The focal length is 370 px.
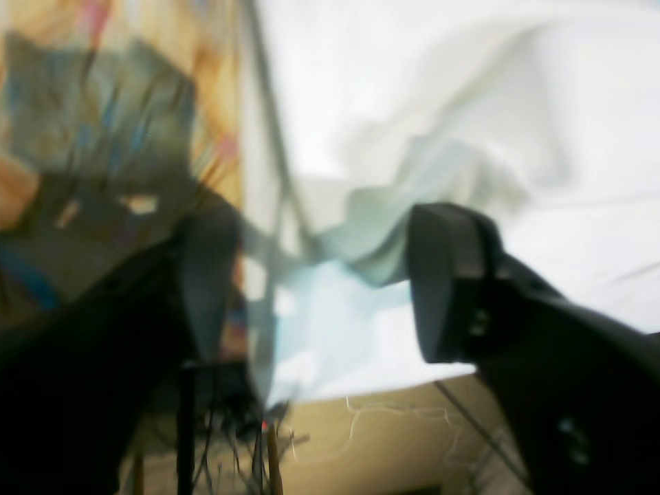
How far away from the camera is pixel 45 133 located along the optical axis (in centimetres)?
9.8

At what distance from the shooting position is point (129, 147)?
0.10 metres

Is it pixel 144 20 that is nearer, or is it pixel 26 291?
pixel 144 20

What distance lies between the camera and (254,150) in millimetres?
111

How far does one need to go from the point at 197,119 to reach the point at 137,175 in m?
0.02

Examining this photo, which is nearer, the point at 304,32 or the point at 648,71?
the point at 304,32

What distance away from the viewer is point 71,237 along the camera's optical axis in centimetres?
11.1

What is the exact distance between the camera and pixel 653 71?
0.435 ft

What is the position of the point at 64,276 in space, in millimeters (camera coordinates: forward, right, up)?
(116, -82, -9)

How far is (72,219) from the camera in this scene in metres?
0.11

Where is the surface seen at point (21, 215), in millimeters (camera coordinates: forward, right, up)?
(105, -87, 9)

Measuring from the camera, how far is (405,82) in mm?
116

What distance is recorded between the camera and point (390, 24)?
112mm

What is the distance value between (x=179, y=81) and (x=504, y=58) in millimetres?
99

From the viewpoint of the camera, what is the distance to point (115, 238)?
11.4 centimetres

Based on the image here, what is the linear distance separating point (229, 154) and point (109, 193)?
3.6cm

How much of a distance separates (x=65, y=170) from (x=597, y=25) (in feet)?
0.58

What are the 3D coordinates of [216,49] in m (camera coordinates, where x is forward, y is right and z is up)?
(0.099, -0.030, 0.052)

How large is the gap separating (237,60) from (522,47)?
91 mm
